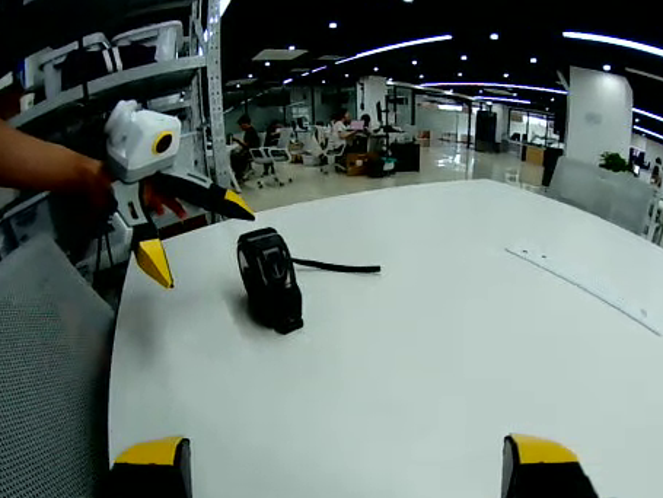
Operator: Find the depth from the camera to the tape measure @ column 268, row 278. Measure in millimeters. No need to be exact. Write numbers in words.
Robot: Two hundred ninety millimetres.
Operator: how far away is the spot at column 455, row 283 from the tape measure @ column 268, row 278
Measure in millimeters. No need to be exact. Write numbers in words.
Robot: Two hundred thirty millimetres.
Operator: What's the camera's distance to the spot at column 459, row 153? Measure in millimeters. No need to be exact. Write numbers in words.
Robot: Five thousand three hundred twenty millimetres.
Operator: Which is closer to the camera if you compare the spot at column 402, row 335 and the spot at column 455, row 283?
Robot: The spot at column 402, row 335.
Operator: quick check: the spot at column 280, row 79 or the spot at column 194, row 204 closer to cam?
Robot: The spot at column 194, row 204.
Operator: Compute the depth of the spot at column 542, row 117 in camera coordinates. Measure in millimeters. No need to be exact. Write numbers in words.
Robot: Four thousand eight hundred thirty-one millimetres.
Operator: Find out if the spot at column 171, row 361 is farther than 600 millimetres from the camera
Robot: No.
